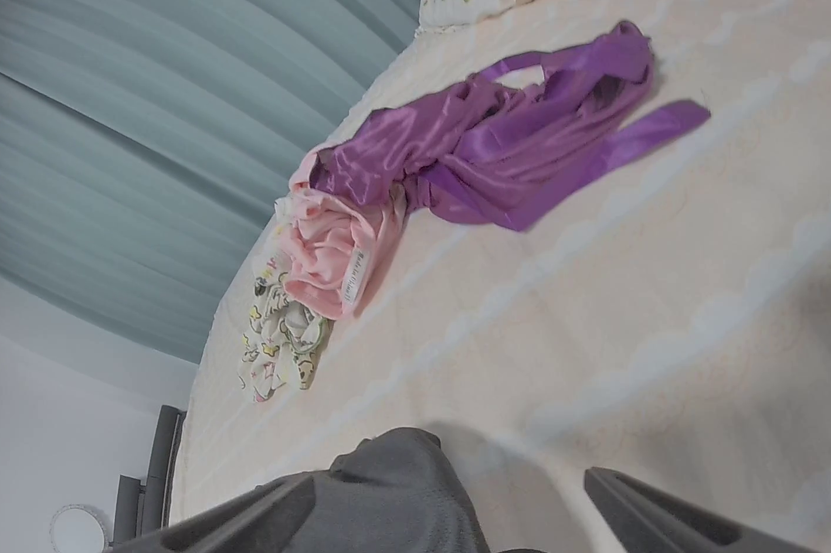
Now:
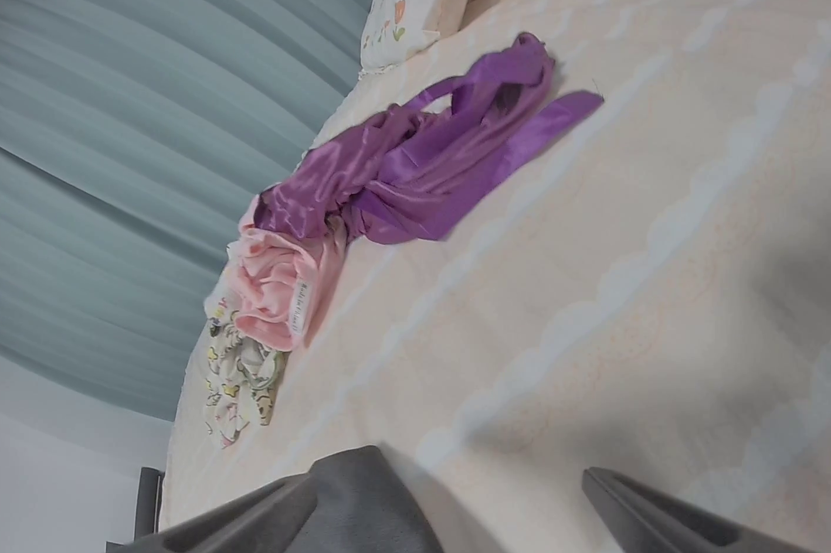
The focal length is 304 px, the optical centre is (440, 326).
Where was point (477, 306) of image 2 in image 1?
[560, 312]
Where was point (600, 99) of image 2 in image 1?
[708, 114]
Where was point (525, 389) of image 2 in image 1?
[605, 407]
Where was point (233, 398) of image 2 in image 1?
[271, 357]
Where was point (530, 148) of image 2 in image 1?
[628, 151]
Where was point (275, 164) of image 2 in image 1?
[320, 116]
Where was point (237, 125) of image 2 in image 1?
[284, 75]
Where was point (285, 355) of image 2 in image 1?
[332, 322]
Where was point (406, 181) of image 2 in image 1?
[486, 162]
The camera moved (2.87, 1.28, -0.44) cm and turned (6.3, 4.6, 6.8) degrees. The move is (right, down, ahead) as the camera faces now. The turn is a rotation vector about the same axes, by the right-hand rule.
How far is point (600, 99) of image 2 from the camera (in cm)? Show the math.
Same point in image 1: (708, 114)
Lens distortion: too large to triangulate
Estimated depth ≈ 13.9 cm
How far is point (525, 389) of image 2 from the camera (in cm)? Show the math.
Same point in image 1: (605, 407)
Lens distortion: too large to triangulate
Estimated depth ≈ 12.0 cm
